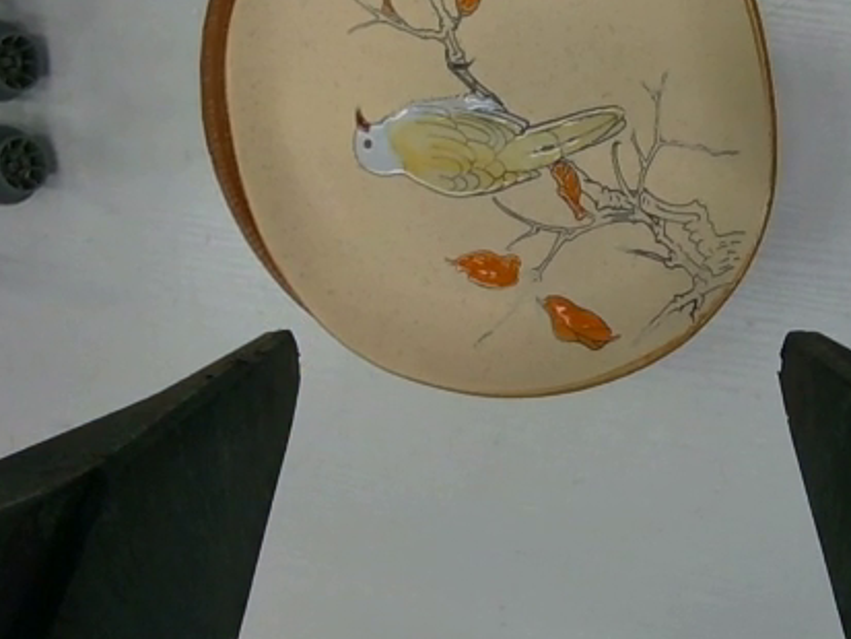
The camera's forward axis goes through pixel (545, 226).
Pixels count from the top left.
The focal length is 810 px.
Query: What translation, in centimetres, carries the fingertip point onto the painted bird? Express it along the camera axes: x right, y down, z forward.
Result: (-2.9, -5.2, 14.4)
